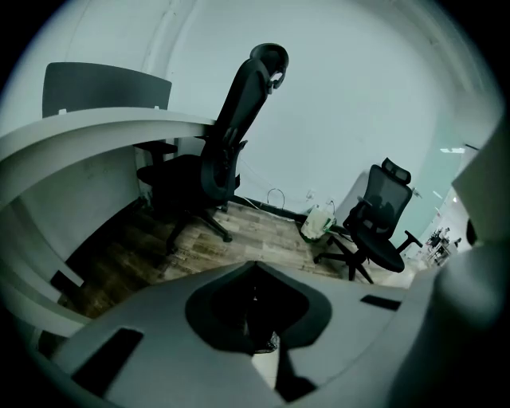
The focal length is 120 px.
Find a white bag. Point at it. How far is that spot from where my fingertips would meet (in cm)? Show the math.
Where the fingertips would meet: pixel (263, 258), depth: about 11.0 cm
White bag: pixel (319, 222), depth: about 99.9 cm
Forward = object depth - fingertip depth = 99.9 - 11.0 = 88.9 cm
Right of the fingertips: about 57.6 cm
Down from the fingertips: about 12.1 cm
Straight-line distance = sqrt(forward^2 + right^2 + down^2) = sqrt(88.9^2 + 57.6^2 + 12.1^2) = 106.6 cm
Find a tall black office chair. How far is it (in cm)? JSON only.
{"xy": [231, 151], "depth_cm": 59.4}
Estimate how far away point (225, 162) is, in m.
0.591
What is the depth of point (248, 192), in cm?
123.1
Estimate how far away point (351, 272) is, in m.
0.750
